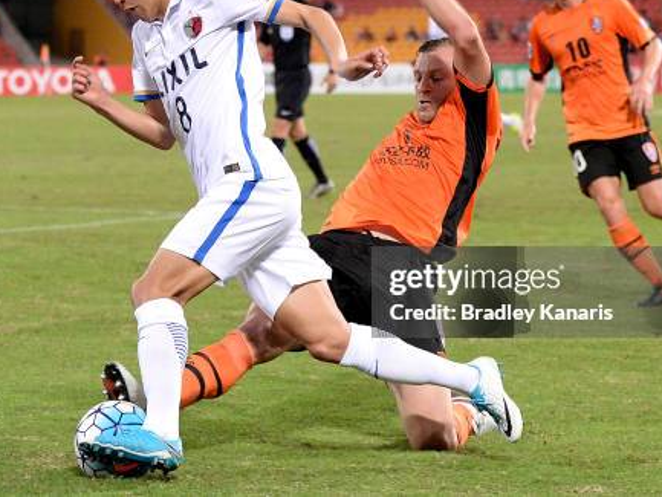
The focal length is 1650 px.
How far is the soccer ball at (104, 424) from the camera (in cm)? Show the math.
Opposite edges: (108, 400), (108, 475)
Physical span: about 26.6 cm
Span in the image = 475 - 400 = 75 px
Distance = focal length * physical span / span in the image = 1650 * 26.6 / 75 = 585.2 cm
